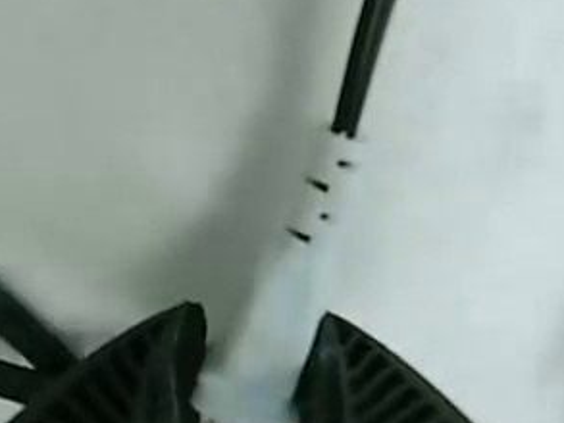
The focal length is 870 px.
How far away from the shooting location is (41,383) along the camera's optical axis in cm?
13.2

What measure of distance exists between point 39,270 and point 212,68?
0.132 ft

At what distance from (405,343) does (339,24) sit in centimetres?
5.0

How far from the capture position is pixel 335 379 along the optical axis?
11.3 centimetres

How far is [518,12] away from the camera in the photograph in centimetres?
11.7

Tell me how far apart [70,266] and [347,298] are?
0.137 ft

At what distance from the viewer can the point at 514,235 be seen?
12.8 cm

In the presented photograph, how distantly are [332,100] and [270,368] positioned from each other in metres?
0.038

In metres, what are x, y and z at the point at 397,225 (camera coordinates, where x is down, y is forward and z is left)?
(0.002, 0.127, -0.017)

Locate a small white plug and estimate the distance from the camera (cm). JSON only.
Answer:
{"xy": [264, 322], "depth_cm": 12.2}

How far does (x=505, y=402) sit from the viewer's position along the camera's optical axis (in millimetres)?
139

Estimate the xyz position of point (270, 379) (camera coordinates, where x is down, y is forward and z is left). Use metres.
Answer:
(0.024, 0.123, 0.002)

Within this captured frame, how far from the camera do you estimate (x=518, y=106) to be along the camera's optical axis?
0.398 feet

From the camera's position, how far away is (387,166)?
124 millimetres

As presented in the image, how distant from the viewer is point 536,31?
11.8 centimetres
